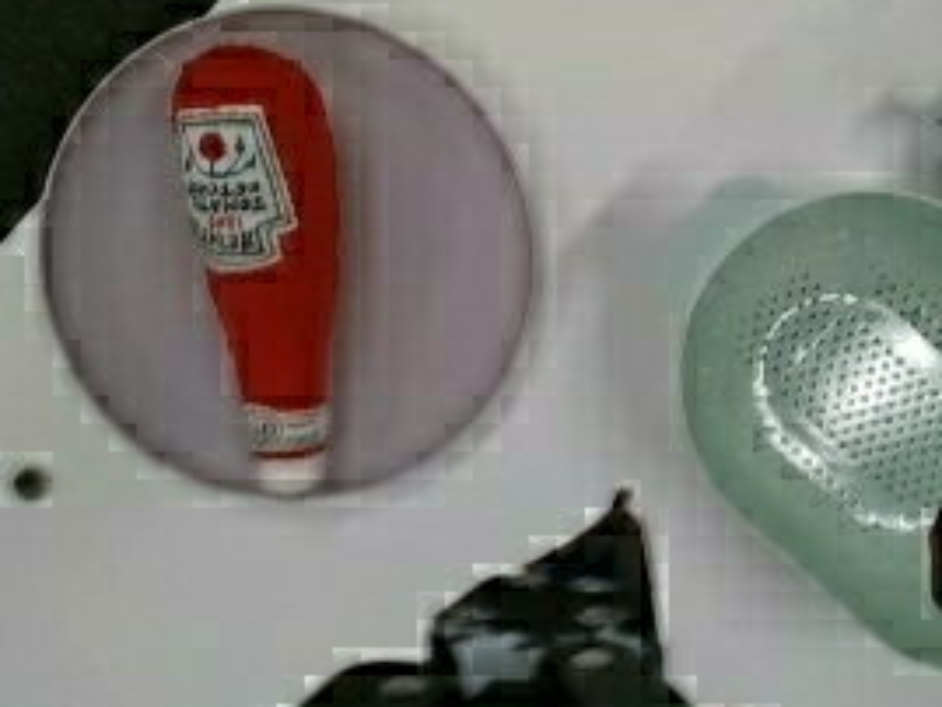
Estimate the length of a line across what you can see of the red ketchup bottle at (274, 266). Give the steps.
Actual span ≈ 5.9 cm
Opposite edges: (206, 278), (334, 257)
Span in pixels = sqrt((334 - 206)^2 + (278 - 257)^2) = 130 px
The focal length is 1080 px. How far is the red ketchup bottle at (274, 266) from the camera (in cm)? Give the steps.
Distance = focal length * actual span / span in pixels = 1080 * 5.9 / 130 = 49.0 cm
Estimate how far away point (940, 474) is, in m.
0.56
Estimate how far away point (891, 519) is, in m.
0.56
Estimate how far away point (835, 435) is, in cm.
55.8
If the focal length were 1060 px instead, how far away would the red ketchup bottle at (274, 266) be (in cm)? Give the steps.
Distance = focal length * actual span / span in pixels = 1060 * 5.9 / 130 = 48.1 cm
